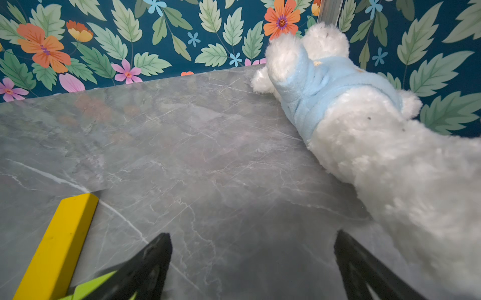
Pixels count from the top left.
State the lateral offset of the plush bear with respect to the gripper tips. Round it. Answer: right by 10 centimeters
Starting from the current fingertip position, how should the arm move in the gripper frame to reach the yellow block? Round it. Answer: left by 16 centimeters / down by 7 centimeters / forward by 1 centimeter
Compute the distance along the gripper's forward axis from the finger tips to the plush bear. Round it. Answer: 2 centimeters
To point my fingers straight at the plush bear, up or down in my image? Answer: up
